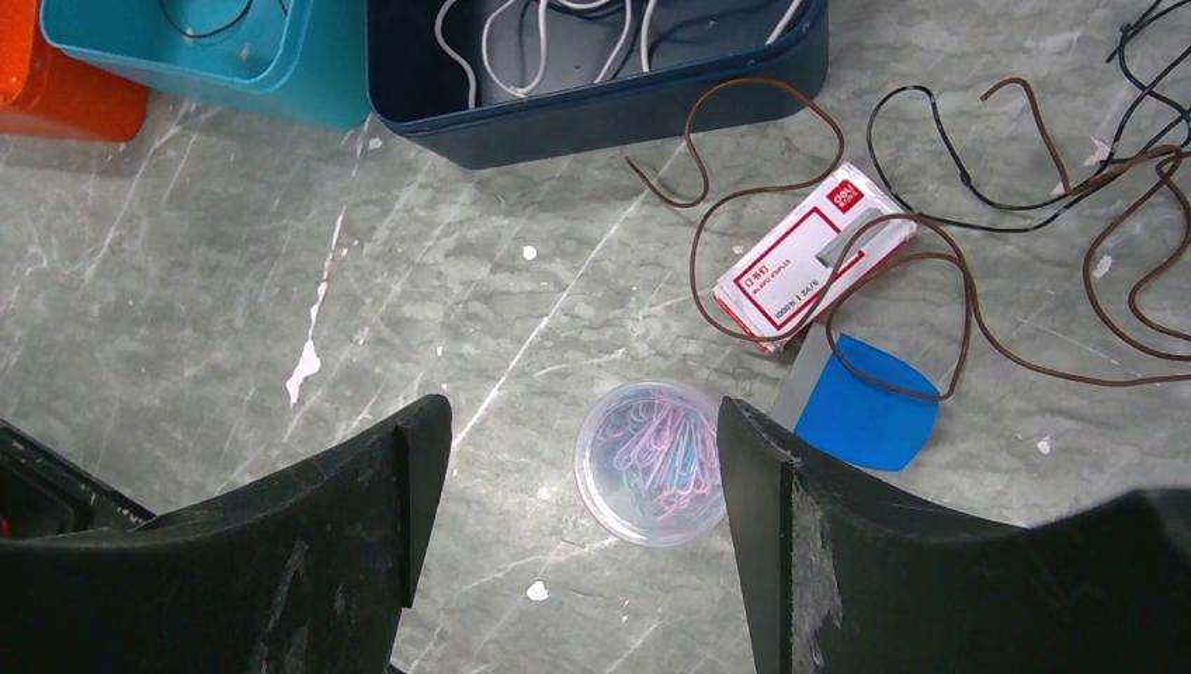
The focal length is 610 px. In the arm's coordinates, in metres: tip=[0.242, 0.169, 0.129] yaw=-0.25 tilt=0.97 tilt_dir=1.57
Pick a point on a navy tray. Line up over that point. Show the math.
Navy tray: at (580, 115)
Going straight down, the gripper lands at: (660, 397)
Offset right in the picture: about -0.033 m
Offset up in the picture: about 0.109 m
Picture right, in the arm's axes = (cos(yaw), sin(yaw)) = (cos(-0.25), sin(-0.25)) = (0.969, -0.247)
Picture up, in the arm's axes = (-sin(yaw), cos(yaw)) = (0.247, 0.969)
Move = offset right * picture right + offset up * picture up = -0.033 * (0.969, -0.247) + 0.109 * (0.247, 0.969) = (-0.005, 0.114) m
Goal = tip + move = (0.242, 0.169) + (-0.005, 0.114) = (0.237, 0.283) m
Length of the move = sqrt((-0.005)^2 + 0.114^2) = 0.114 m
Lined up to begin with (within 0.02 m)? 0.114 >= 0.02, so no
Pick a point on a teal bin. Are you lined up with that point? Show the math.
Teal bin: at (274, 66)
Going straight down, the gripper lands at: (660, 397)
Offset right in the picture: about -0.175 m
Offset up in the picture: about 0.145 m
Picture right, in the arm's axes = (cos(yaw), sin(yaw)) = (cos(-0.25), sin(-0.25)) = (0.969, -0.247)
Picture up, in the arm's axes = (-sin(yaw), cos(yaw)) = (0.247, 0.969)
Move = offset right * picture right + offset up * picture up = -0.175 * (0.969, -0.247) + 0.145 * (0.247, 0.969) = (-0.134, 0.184) m
Goal = tip + move = (0.242, 0.169) + (-0.134, 0.184) = (0.108, 0.353) m
Length of the move = sqrt((-0.134)^2 + 0.184^2) = 0.228 m
Lined up (within 0.02 m)? 0.228 >= 0.02, so no
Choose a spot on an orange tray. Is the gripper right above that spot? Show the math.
Orange tray: at (63, 98)
Going straight down, the gripper lands at: (660, 397)
Offset right in the picture: about -0.356 m
Offset up in the picture: about 0.165 m
Picture right, in the arm's axes = (cos(yaw), sin(yaw)) = (cos(-0.25), sin(-0.25)) = (0.969, -0.247)
Picture up, in the arm's axes = (-sin(yaw), cos(yaw)) = (0.247, 0.969)
Move = offset right * picture right + offset up * picture up = -0.356 * (0.969, -0.247) + 0.165 * (0.247, 0.969) = (-0.304, 0.248) m
Goal = tip + move = (0.242, 0.169) + (-0.304, 0.248) = (-0.062, 0.417) m
Length of the move = sqrt((-0.304)^2 + 0.248^2) = 0.392 m
Lined up (within 0.02 m)? 0.392 >= 0.02, so no
